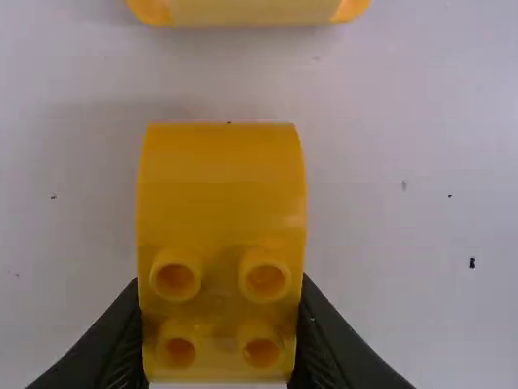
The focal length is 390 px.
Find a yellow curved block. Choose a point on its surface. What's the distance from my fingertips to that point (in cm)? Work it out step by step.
Where the fingertips would meet: pixel (219, 295), depth ≈ 9.5 cm
Yellow curved block: pixel (221, 188), depth ≈ 7.6 cm
Forward = object depth - fingertip depth = 7.6 - 9.5 = -1.9 cm
Right of the fingertips ≈ 0.0 cm
Down from the fingertips ≈ -2.8 cm
Distance = √(forward² + right² + down²) = √((-1.9)² + 0.0² + (-2.8)²) = 3.4 cm
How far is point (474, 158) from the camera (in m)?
0.11
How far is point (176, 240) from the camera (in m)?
0.08
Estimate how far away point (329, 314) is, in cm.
7.1
